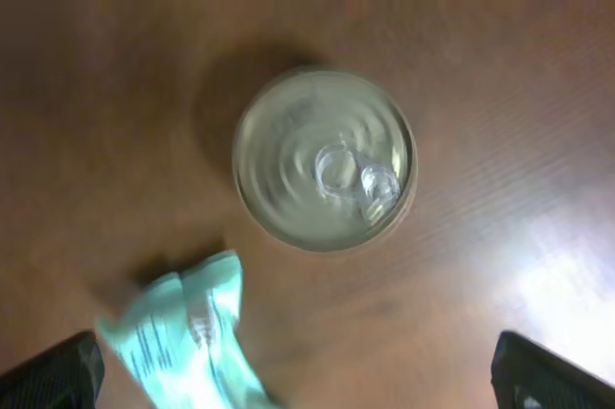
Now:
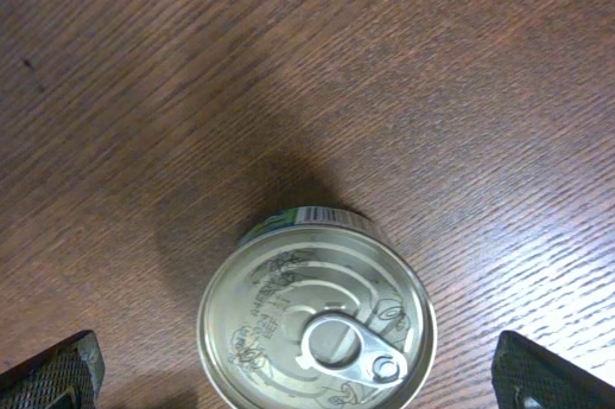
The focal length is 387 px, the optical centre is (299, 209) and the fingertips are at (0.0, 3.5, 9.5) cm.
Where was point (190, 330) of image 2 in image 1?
[222, 184]
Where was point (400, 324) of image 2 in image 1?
[386, 146]
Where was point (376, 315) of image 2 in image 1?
[370, 145]
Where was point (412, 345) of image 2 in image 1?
[398, 165]
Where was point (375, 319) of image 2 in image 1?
[370, 147]
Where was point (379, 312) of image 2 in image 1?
[372, 139]
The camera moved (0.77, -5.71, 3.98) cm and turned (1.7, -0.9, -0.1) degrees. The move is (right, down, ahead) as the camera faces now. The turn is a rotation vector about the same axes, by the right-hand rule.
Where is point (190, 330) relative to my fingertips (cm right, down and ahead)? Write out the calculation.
In image 1: (222, 184)
Lens distortion: small
With the camera's turn undone = (222, 184) rotated by (-1.7, 0.9, 0.1) degrees = (228, 195)
Shift in y = 195 − 330 = -135 px
Pixels from centre = 195 − 209 = -14 px
Depth = (focal length × move down − pixels from centre × move ahead) / shift = (387 × (-5.71) − (-14) × 3.98) / (-135) = (-2209.77 − (-55.72)) / (-135) = -2154.05 / (-135) = 16.0 cm
Right of the camera = (x − centre x) × depth / focal length = (190 − 299) × 16.0 / 387 = -4.5 cm
Down from the camera = (y − centre y) × depth / focal length = (330 − 209) × 16.0 / 387 = 5.0 cm
From the fingertips = (right, down, depth) − fingertips = (-4.5, 5.0, 16.0) − (0.0, 3.5, 9.5) = (-4.5, 1.5, 6.5) cm
Would closing now pinch that exact spot? no
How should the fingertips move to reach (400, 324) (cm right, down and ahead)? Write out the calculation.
In image 1: (386, 146)
Lens distortion: small
With the camera's turn undone = (386, 146) rotated by (-1.7, 0.9, 0.1) degrees = (392, 158)
Shift in y = 158 − 324 = -166 px
Pixels from centre = 158 − 209 = -51 px
Depth = (focal length × move down − pixels from centre × move ahead) / shift = (387 × (-5.71) − (-51) × 3.98) / (-166) = (-2209.77 − (-202.98)) / (-166) = -2006.79 / (-166) = 12.1 cm
Right of the camera = (x − centre x) × depth / focal length = (400 − 299) × 12.1 / 387 = 3.2 cm
Down from the camera = (y − centre y) × depth / focal length = (324 − 209) × 12.1 / 387 = 3.6 cm
From the fingertips = (right, down, depth) − fingertips = (3.2, 3.6, 12.1) − (0.0, 3.5, 9.5) = (3.2, 0.1, 2.6) cm
Would closing now pinch that exact spot? no
